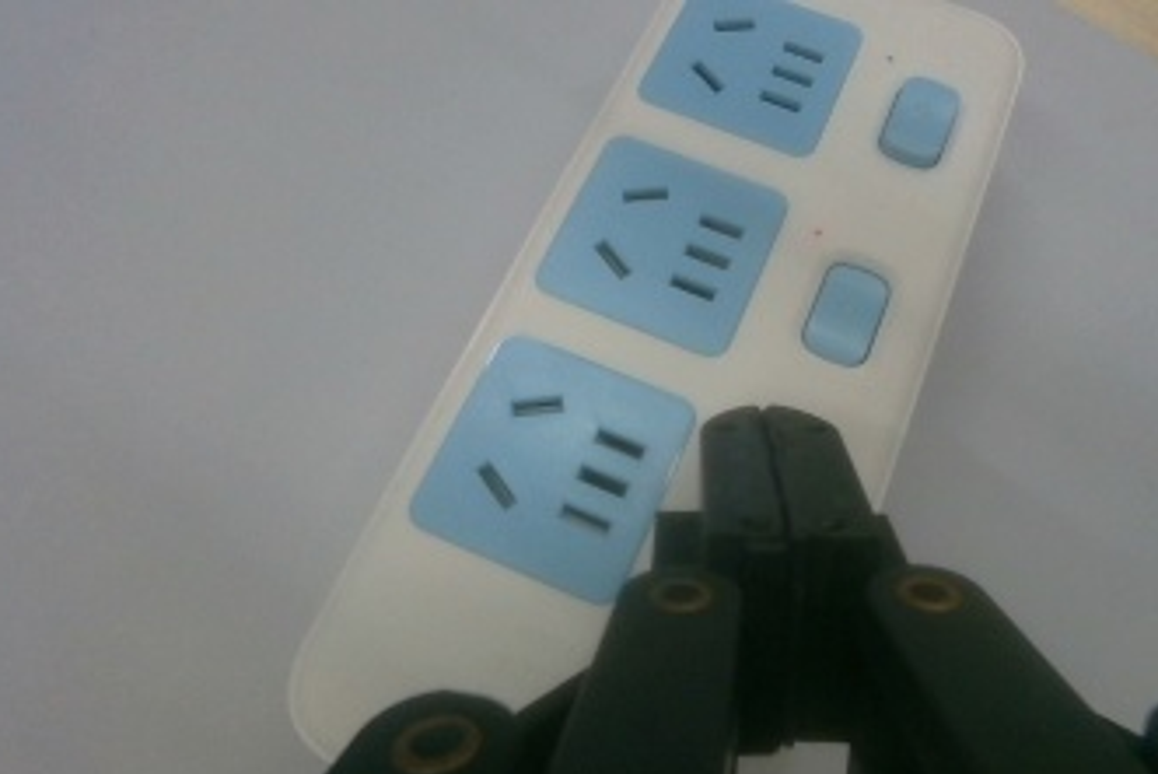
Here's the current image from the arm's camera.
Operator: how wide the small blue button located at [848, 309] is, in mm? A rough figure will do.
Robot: about 11 millimeters
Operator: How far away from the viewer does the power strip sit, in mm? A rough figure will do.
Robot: about 129 millimeters
